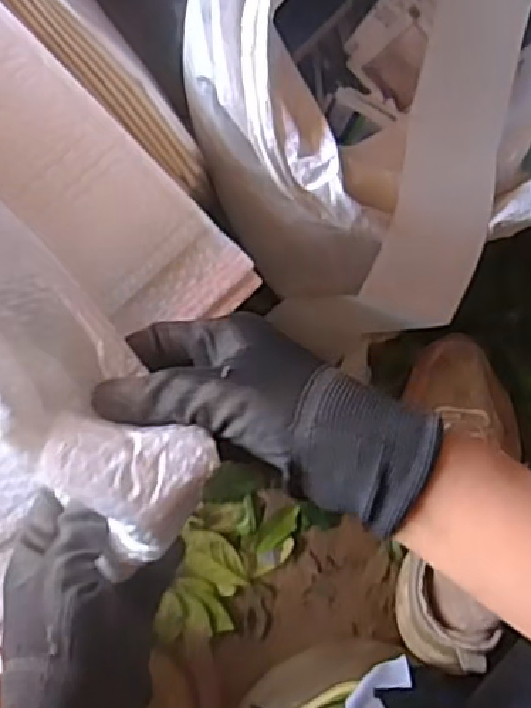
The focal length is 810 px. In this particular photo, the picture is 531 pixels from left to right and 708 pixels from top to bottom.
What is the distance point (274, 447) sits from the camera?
0.346 meters

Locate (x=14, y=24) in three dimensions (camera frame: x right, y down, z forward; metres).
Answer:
(-0.167, -0.220, 0.529)

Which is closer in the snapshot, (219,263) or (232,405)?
(232,405)

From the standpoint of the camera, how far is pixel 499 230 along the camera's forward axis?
1.842ft

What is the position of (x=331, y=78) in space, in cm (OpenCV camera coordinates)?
(5.1, -21.4, 61.0)

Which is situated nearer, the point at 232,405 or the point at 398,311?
the point at 232,405

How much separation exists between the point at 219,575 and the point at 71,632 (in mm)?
363

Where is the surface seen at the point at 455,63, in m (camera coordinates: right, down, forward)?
(0.131, -0.201, 0.541)

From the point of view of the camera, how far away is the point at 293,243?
63.4cm

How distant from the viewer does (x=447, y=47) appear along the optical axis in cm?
53.6

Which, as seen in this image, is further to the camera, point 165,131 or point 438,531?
point 165,131

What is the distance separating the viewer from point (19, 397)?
13.07 inches

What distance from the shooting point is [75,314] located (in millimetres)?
391

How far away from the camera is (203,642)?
2.332 feet

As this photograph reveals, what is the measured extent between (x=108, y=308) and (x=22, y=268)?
0.139m

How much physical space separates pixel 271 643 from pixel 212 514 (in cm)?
12.3

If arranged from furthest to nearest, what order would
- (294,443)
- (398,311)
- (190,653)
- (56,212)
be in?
(190,653)
(398,311)
(56,212)
(294,443)

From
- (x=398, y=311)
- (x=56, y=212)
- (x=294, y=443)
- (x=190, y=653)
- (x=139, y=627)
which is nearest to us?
(x=294, y=443)

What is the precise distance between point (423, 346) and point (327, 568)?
214mm

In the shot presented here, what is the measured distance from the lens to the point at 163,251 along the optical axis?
0.535 metres

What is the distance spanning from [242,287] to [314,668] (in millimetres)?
347

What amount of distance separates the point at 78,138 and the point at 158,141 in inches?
2.29

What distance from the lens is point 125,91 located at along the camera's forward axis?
555 millimetres
